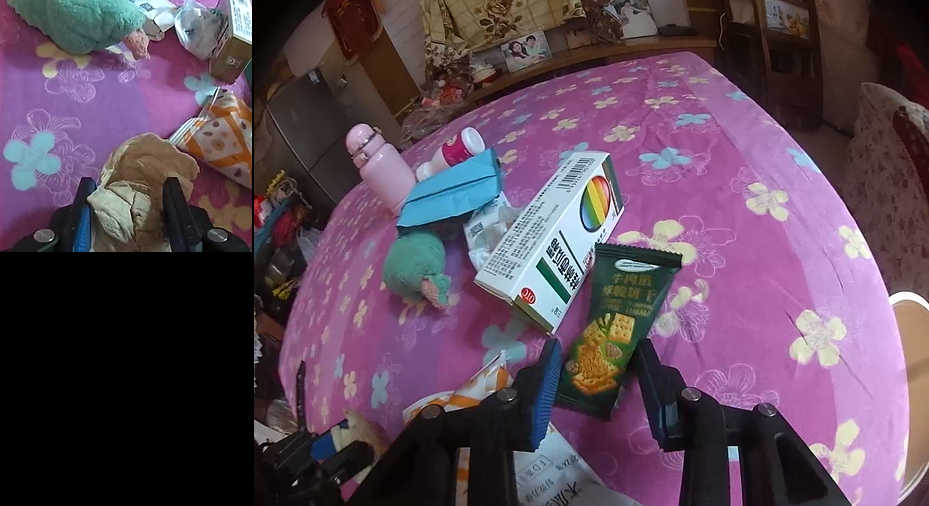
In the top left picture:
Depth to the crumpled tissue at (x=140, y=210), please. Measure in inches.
4.3 in.

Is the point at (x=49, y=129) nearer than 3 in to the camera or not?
No.

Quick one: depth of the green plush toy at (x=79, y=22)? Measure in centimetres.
18.2 cm.

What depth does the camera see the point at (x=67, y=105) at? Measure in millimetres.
188 mm.

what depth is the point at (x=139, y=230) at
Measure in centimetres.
10.5 cm.

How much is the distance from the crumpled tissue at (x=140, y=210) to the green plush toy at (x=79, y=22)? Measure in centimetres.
13.8 cm.

